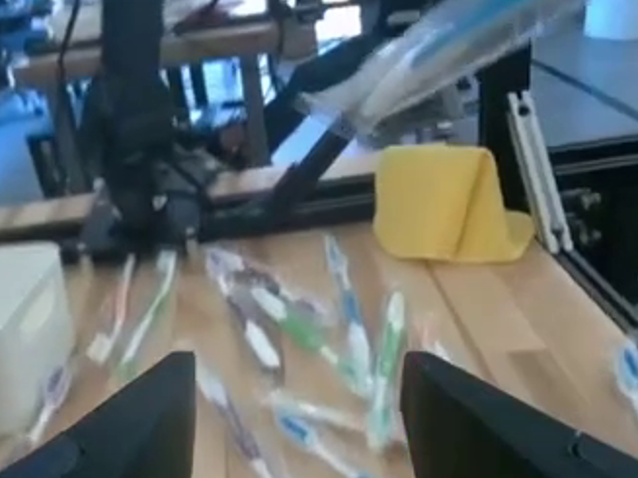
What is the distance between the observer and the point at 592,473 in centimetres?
6.7

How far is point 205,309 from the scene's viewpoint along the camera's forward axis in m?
0.521

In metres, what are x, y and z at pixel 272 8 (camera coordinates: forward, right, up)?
(1.980, -0.149, 0.710)

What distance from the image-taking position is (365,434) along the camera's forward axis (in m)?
0.381

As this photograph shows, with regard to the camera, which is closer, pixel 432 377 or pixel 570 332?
pixel 432 377

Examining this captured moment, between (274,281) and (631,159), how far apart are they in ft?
1.250

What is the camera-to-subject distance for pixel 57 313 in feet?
1.468

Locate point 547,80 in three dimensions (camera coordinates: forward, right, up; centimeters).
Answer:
(363.2, 123.4, 85.8)

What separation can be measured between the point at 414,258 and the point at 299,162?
146 millimetres

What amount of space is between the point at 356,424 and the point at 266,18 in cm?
170.0

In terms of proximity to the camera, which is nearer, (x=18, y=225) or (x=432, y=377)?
(x=432, y=377)

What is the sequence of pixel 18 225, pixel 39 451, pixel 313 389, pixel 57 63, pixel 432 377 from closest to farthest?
pixel 39 451 → pixel 432 377 → pixel 313 389 → pixel 18 225 → pixel 57 63

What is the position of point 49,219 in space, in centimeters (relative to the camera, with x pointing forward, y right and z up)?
(73.0, -32.3, 2.4)

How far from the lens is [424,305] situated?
0.500 m

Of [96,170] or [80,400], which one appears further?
[96,170]

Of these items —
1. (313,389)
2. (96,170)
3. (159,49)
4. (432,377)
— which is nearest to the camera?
(432,377)

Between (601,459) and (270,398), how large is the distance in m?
0.360

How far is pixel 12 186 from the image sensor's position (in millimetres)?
3011

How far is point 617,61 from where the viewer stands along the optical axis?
3.821 metres

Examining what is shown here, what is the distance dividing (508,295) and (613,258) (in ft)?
0.799

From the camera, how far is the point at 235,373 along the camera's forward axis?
1.456 feet

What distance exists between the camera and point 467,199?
545 millimetres

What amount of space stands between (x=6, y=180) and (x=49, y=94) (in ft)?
4.954
